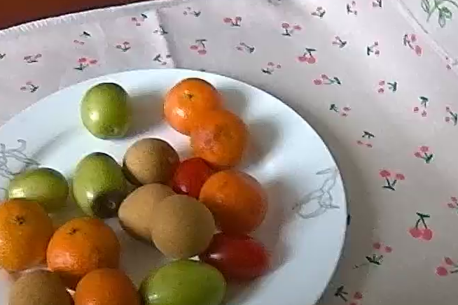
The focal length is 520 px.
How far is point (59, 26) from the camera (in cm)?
36.5
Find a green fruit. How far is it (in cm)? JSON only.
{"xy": [185, 291], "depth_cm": 20.6}
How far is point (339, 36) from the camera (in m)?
0.37
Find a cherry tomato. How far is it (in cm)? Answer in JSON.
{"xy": [239, 256], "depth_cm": 22.7}
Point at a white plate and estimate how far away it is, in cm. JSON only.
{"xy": [290, 158], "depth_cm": 27.9}
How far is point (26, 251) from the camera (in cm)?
21.9
